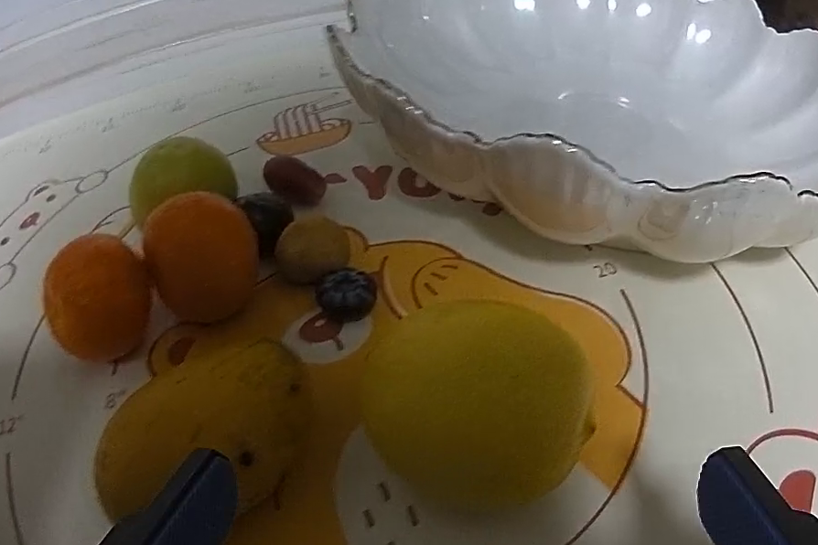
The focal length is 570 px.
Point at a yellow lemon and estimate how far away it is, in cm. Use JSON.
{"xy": [476, 394], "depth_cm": 13.0}
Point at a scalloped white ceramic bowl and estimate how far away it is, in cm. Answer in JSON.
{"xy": [623, 110], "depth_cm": 32.3}
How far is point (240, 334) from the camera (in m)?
0.195
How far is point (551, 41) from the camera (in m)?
0.348
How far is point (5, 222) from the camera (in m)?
0.237
